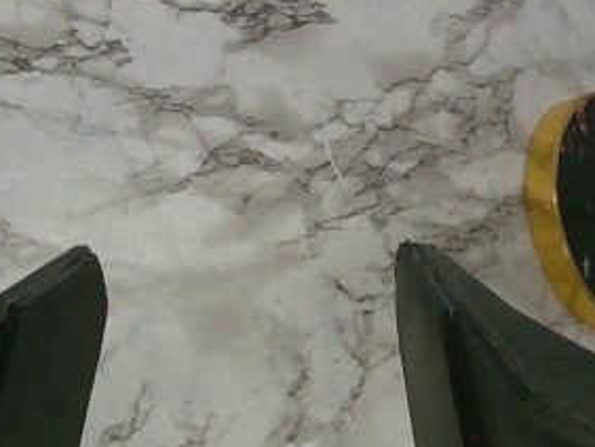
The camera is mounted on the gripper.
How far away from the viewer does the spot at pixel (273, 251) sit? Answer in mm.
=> 373 mm
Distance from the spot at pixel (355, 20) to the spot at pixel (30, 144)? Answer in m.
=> 0.192 m
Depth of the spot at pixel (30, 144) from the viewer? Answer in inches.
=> 12.2 in
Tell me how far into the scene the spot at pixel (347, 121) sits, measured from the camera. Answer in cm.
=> 41.3 cm
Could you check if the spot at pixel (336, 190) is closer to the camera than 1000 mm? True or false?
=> true
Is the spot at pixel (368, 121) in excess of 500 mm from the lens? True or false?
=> false
